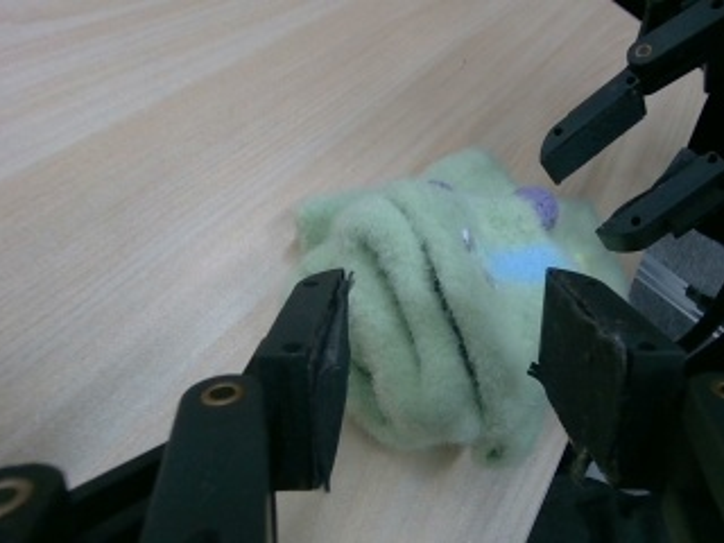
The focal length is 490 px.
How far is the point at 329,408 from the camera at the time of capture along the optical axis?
8.4 centimetres

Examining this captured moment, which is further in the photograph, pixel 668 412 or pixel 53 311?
pixel 53 311

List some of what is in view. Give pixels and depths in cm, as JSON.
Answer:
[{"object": "toy", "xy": [437, 306], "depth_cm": 14.0}]

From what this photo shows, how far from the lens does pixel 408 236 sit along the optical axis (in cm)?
14.5

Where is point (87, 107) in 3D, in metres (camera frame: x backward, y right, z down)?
(-0.176, -0.094, -0.056)

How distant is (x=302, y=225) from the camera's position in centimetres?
17.2

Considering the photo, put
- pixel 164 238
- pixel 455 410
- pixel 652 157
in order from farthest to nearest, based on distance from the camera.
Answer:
1. pixel 652 157
2. pixel 164 238
3. pixel 455 410

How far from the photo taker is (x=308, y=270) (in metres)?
0.159

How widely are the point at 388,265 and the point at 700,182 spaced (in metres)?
0.097

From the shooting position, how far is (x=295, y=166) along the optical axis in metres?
0.189

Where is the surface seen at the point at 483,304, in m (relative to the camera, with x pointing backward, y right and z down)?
(-0.139, 0.035, 0.009)

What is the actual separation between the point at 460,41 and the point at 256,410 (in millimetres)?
250

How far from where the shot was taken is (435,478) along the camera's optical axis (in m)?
0.146

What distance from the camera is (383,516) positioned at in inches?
5.39

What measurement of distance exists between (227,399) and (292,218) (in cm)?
11.3

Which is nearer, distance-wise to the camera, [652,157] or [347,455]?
[347,455]

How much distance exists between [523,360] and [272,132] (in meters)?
0.126

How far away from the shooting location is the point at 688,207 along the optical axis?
0.472 ft
